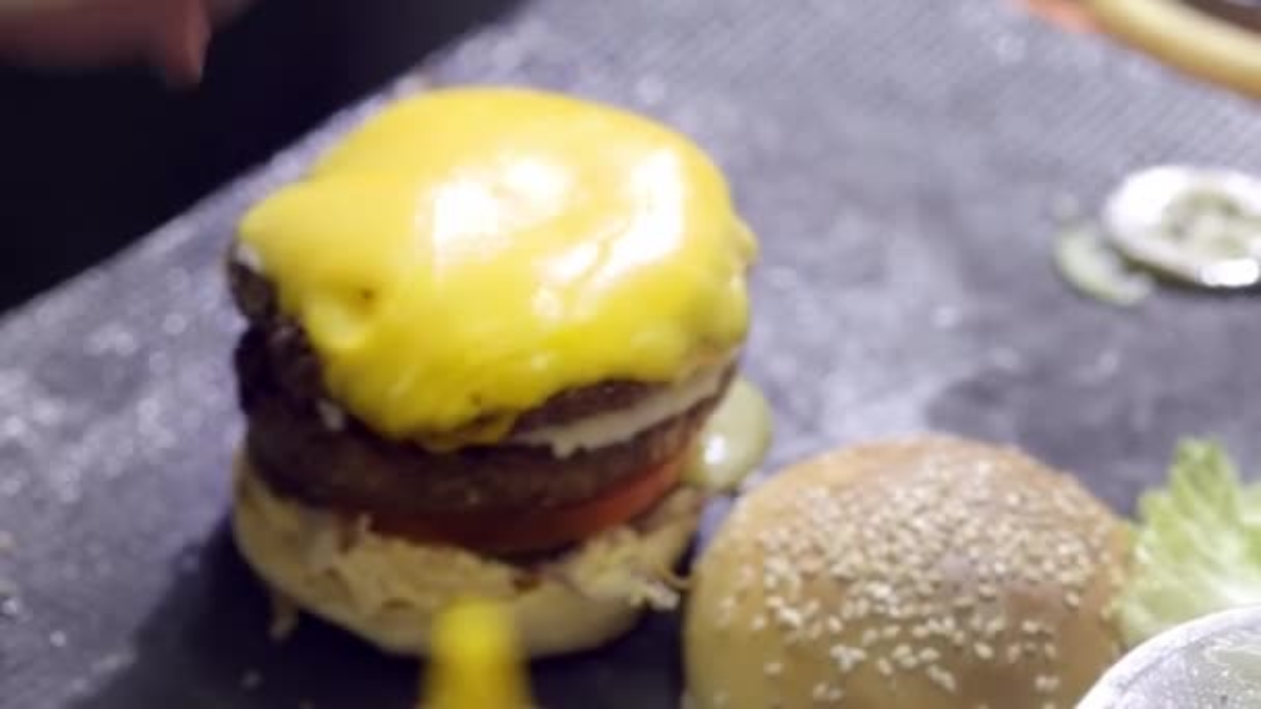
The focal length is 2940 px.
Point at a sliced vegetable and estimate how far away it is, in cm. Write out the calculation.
Position in the image: (733, 440)
Opposite edges: (708, 488), (755, 388)
Size in the image = √((755 - 708)² + (488 - 388)²) = 110 px
Actual size ≈ 2.6 cm
Depth = focal length · actual size / size in the image = 2940 · 2.6 / 110 = 69.5 cm
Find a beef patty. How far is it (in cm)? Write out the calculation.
Position in the image: (411, 465)
Opposite edges: (241, 403), (681, 452)
Size in the image = √((681 - 241)² + (452 - 403)²) = 443 px
Actual size ≈ 9.5 cm
Depth = focal length · actual size / size in the image = 2940 · 9.5 / 443 = 63.0 cm
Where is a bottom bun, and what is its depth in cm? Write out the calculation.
Position in the image: (453, 575)
Opposite edges: (245, 558), (677, 596)
Size in the image = √((677 - 245)² + (596 - 558)²) = 434 px
Actual size ≈ 9.6 cm
Depth = focal length · actual size / size in the image = 2940 · 9.6 / 434 = 65.0 cm
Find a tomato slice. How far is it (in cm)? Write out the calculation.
Position in the image: (538, 519)
Opposite edges: (376, 527), (675, 486)
Size in the image = √((675 - 376)² + (527 - 486)²) = 302 px
Actual size ≈ 6.6 cm
Depth = focal length · actual size / size in the image = 2940 · 6.6 / 302 = 64.3 cm
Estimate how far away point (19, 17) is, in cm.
44.8
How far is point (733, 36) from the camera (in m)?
0.857
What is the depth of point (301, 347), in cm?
62.7
